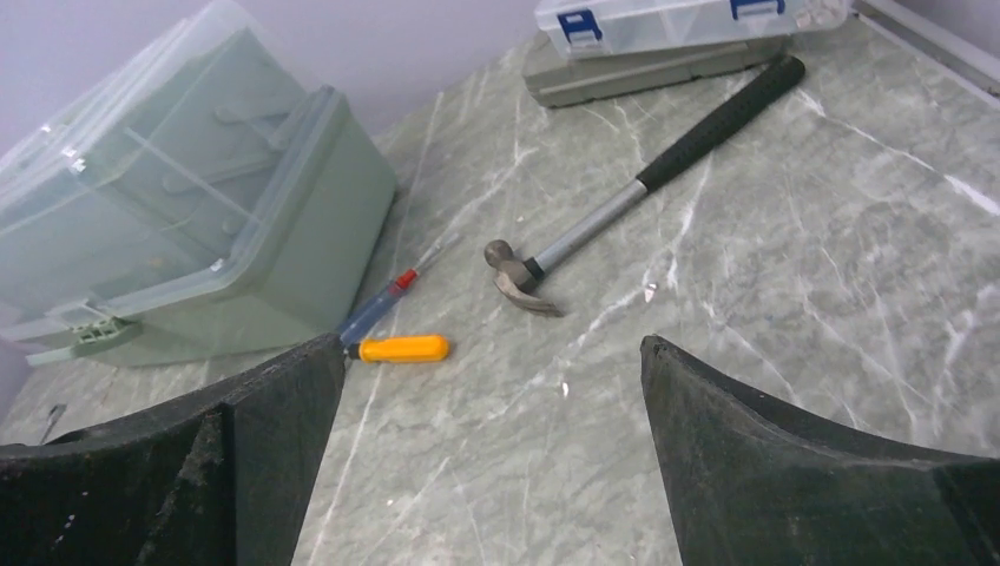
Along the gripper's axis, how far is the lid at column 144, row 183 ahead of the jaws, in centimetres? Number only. 16.3
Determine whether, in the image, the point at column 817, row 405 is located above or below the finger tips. below
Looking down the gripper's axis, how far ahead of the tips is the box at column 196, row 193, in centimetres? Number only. 17.7
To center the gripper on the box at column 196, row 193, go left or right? left
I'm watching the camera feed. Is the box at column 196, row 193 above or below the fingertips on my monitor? above
